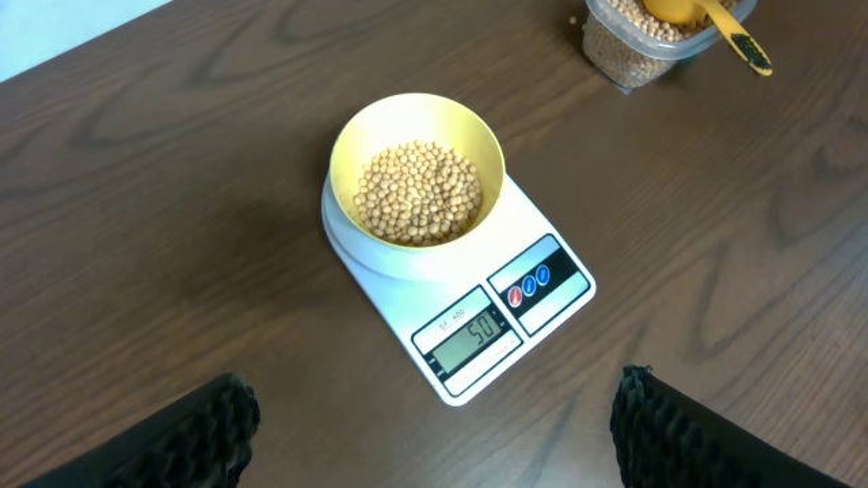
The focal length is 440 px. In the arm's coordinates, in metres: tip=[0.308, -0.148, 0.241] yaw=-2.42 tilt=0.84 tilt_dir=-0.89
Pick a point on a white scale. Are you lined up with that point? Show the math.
White scale: at (475, 297)
Where the gripper would land, going straight down: (417, 417)
Gap right in the image ≈ 0.041 m
Gap up in the image ≈ 0.085 m
Image right, in the arm's axes = (cos(yaw), sin(yaw)) = (cos(-2.42), sin(-2.42)) = (-0.751, -0.661)
Image up, in the arm's axes = (-sin(yaw), cos(yaw)) = (0.661, -0.751)
Move = gap right × image right + gap up × image up = 0.041 × (-0.751, -0.661) + 0.085 × (0.661, -0.751) = (0.025, -0.091) m
New position = tip + move = (0.308, -0.148) + (0.025, -0.091) = (0.333, -0.239) m
Distance to move = √(0.025² + (-0.091)²) = 0.094 m
Lined up (within 0.02 m)? 0.094 ≥ 0.02, so no
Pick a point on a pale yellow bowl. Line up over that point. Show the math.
Pale yellow bowl: at (404, 117)
Where the gripper would land, going straight down: (417, 417)
Gap right in the image ≈ -0.017 m
Gap up in the image ≈ 0.211 m
Image right, in the arm's axes = (cos(yaw), sin(yaw)) = (cos(-2.42), sin(-2.42)) = (-0.751, -0.661)
Image up, in the arm's axes = (-sin(yaw), cos(yaw)) = (0.661, -0.751)
Move = gap right × image right + gap up × image up = -0.017 × (-0.751, -0.661) + 0.211 × (0.661, -0.751) = (0.152, -0.147) m
New position = tip + move = (0.308, -0.148) + (0.152, -0.147) = (0.460, -0.295) m
Distance to move = √(0.152² + (-0.147)²) = 0.211 m
Lined up to begin with (within 0.02 m)? 0.211 ≥ 0.02, so no
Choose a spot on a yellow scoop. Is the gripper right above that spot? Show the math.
Yellow scoop: at (757, 61)
Where the gripper would land, going straight down: (417, 417)
Gap right in the image ≈ 0.262 m
Gap up in the image ≈ 0.266 m
Image right, in the arm's axes = (cos(yaw), sin(yaw)) = (cos(-2.42), sin(-2.42)) = (-0.751, -0.661)
Image up, in the arm's axes = (-sin(yaw), cos(yaw)) = (0.661, -0.751)
Move = gap right × image right + gap up × image up = 0.262 × (-0.751, -0.661) + 0.266 × (0.661, -0.751) = (-0.021, -0.373) m
New position = tip + move = (0.308, -0.148) + (-0.021, -0.373) = (0.287, -0.521) m
Distance to move = √((-0.021)² + (-0.373)²) = 0.374 m
Lined up (within 0.02 m)? 0.374 ≥ 0.02, so no
